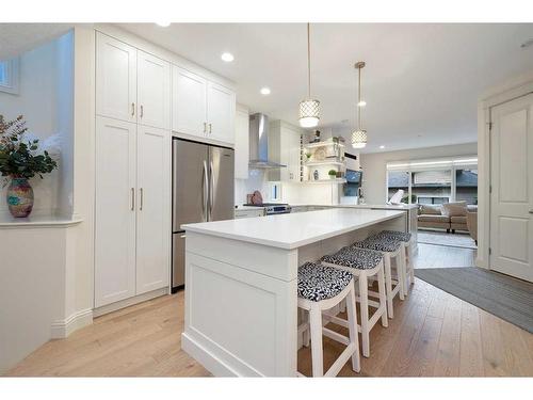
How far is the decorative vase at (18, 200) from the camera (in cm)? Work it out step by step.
Edge pixels: (20, 178), (20, 218)
Physical size: about 32.2 cm
Apparent size = 218 - 178 = 40 px
Focal length: about 250 px
Distance from the camera = focal length * physical size / apparent size = 250 * 32.2 / 40 = 201.3 cm
